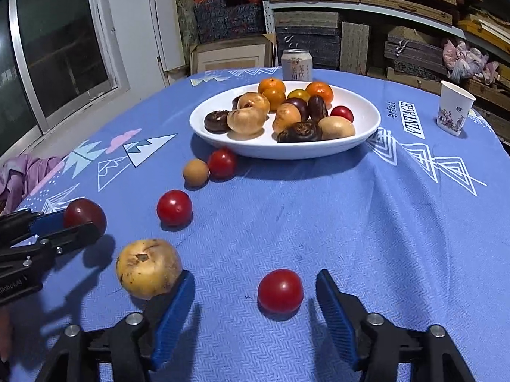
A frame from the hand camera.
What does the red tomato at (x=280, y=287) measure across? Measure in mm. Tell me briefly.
Close to 27 mm.
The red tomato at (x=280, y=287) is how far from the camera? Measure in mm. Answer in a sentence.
I'd say 126 mm.
